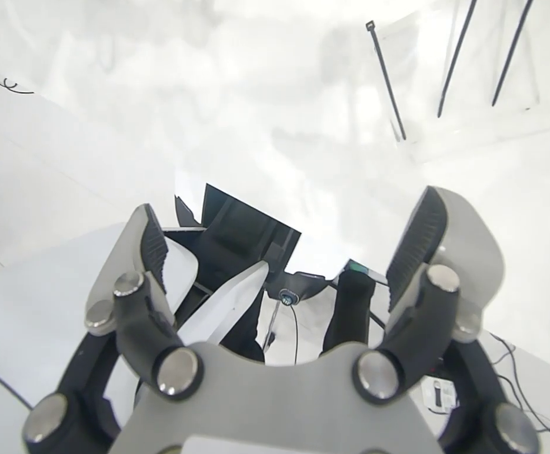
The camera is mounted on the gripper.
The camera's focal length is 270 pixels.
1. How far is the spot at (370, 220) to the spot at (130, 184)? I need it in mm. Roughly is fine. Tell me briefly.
Estimated: 1578 mm.
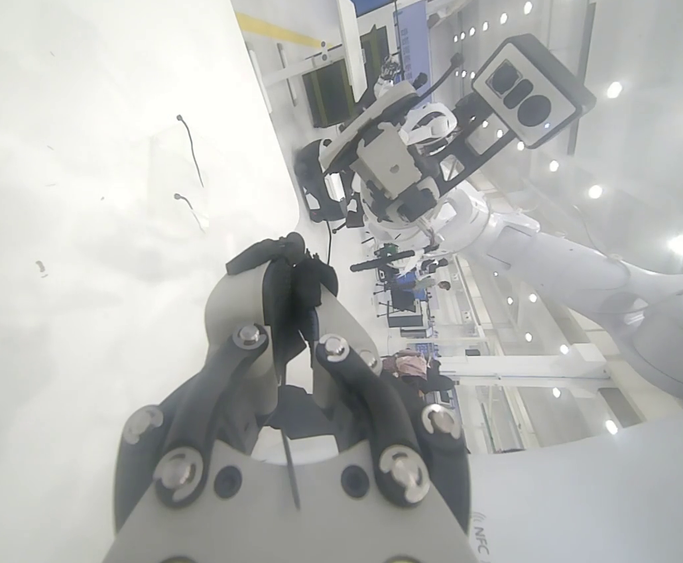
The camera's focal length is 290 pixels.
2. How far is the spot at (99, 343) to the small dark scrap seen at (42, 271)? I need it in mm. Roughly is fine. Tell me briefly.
Estimated: 69 mm.
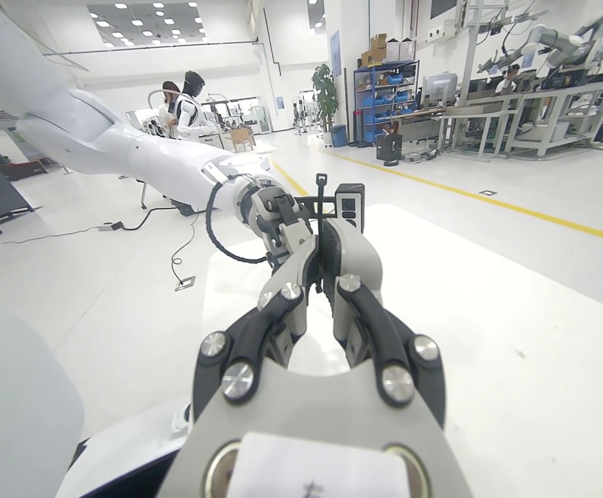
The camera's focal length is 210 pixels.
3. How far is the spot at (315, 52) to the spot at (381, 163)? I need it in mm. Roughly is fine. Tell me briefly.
Estimated: 4662 mm.
